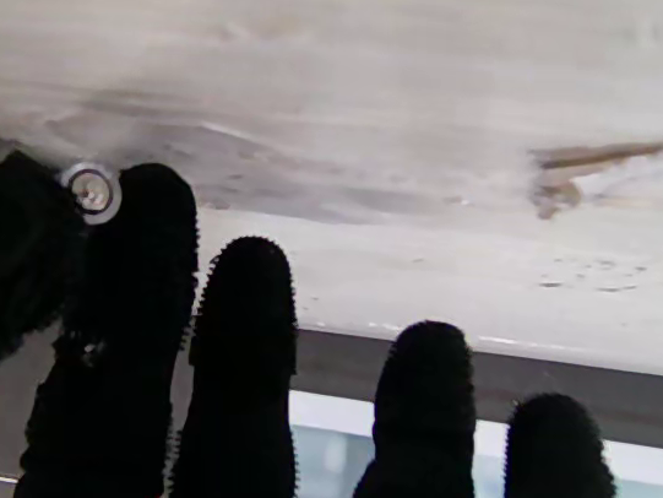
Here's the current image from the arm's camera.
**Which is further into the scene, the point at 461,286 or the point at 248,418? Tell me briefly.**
It would be the point at 461,286.

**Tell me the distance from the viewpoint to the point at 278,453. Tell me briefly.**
I'd estimate 4.7 in.

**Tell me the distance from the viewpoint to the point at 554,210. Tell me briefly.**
The camera is 5.0 in from the point at 554,210.

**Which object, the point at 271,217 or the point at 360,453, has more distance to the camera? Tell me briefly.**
The point at 360,453 is more distant.

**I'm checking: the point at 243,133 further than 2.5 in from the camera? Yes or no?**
Yes

